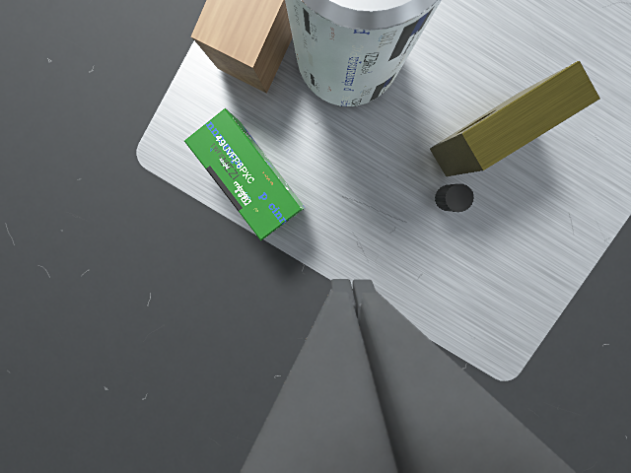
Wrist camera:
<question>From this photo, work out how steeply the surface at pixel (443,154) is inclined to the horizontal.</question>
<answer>90°</answer>
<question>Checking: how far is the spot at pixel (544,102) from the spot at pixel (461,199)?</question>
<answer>6.6 cm</answer>
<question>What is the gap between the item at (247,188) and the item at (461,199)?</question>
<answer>8.6 cm</answer>
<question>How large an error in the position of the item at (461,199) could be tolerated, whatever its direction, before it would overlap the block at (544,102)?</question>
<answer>0.5 cm</answer>
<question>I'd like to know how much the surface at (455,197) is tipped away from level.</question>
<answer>0°</answer>
